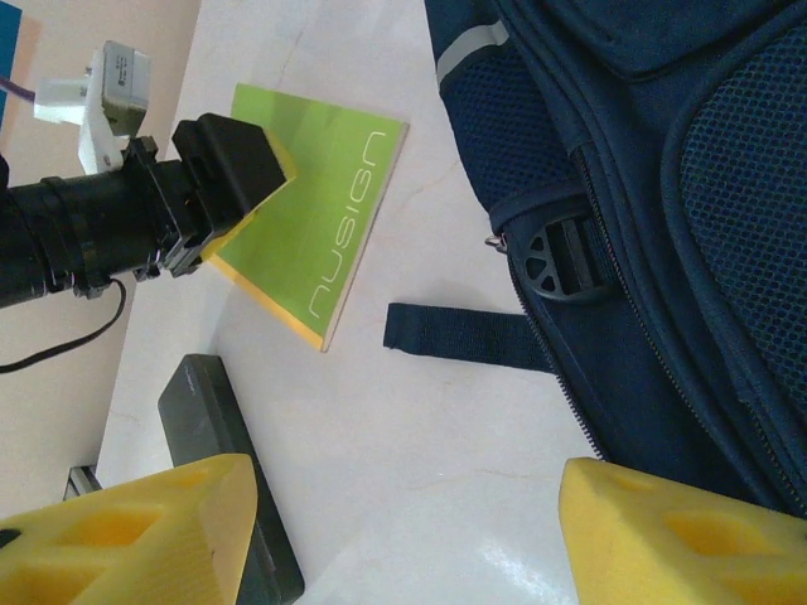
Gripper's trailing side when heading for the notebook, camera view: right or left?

right

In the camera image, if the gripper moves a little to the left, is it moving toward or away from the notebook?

toward

